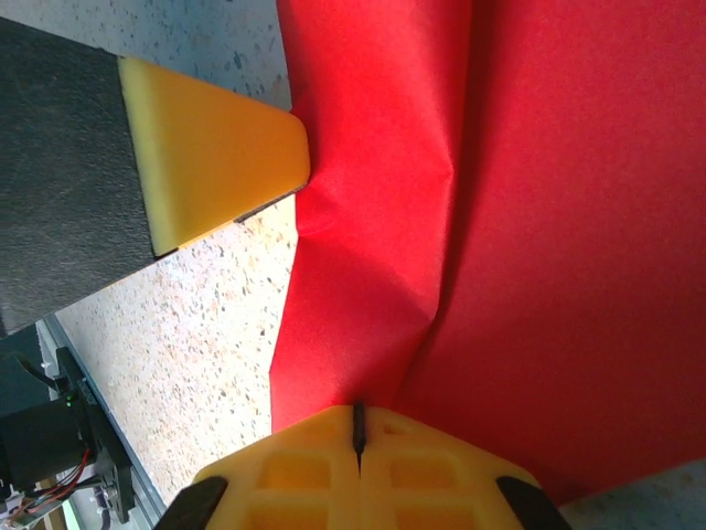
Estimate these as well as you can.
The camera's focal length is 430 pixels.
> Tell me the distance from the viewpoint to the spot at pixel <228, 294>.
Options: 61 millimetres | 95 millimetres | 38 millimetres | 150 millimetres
150 millimetres
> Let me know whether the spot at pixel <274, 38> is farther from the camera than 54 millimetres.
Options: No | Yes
Yes
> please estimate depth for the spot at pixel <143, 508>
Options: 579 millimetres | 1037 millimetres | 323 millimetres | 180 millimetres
323 millimetres
